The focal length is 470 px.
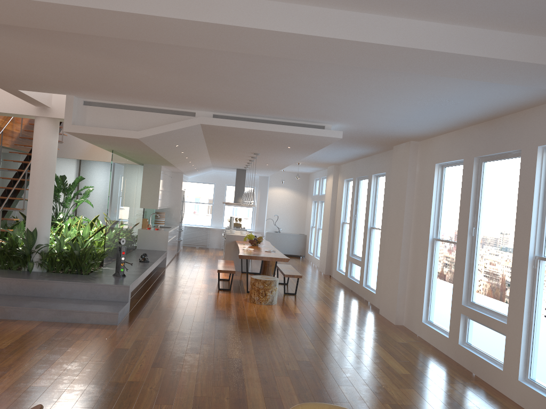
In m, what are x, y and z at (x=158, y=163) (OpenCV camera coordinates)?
(-2.42, -0.86, 10.02)

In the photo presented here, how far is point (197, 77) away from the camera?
433 cm

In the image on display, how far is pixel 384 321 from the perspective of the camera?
7092 millimetres

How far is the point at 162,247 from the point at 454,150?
6862mm

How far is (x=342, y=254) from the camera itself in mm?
10917

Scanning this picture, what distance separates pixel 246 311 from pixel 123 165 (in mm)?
3563

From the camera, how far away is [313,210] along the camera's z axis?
14.6 metres

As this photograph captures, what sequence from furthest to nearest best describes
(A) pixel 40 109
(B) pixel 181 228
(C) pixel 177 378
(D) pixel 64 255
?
(B) pixel 181 228
(D) pixel 64 255
(A) pixel 40 109
(C) pixel 177 378

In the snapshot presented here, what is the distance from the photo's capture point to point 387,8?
276cm

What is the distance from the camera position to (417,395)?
4255 mm

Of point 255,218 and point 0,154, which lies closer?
point 0,154

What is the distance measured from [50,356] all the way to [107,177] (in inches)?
281

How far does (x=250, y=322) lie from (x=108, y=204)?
3.08m

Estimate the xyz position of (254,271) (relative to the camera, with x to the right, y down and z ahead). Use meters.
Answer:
(-0.45, 1.58, 11.16)

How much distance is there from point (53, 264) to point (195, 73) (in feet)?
13.4

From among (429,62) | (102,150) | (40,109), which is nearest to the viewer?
(429,62)

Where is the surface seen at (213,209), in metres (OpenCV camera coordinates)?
(-1.98, 0.17, 15.73)

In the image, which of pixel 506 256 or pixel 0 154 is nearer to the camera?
pixel 506 256

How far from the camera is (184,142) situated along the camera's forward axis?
282 inches

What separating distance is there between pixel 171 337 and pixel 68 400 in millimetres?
1836

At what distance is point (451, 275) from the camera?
5.80 m

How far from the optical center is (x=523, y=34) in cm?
296

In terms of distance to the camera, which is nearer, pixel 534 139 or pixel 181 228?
pixel 534 139
